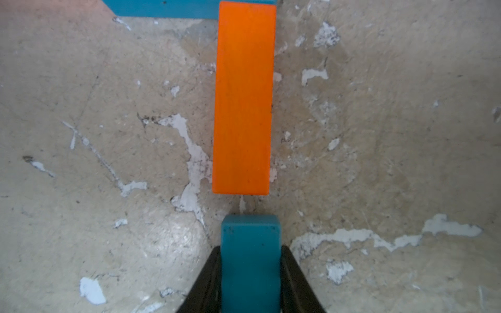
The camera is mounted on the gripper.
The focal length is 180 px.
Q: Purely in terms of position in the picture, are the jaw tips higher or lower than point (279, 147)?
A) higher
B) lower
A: B
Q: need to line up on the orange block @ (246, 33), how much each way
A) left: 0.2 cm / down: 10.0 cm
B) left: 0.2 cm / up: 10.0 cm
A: B
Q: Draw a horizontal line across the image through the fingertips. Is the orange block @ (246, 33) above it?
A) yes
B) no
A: A
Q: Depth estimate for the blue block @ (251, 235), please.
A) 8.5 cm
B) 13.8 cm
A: A
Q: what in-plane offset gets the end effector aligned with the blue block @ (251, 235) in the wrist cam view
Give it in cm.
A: right: 0.1 cm / up: 1.8 cm
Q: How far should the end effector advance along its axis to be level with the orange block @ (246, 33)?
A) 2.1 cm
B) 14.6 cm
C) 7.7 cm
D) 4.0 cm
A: D
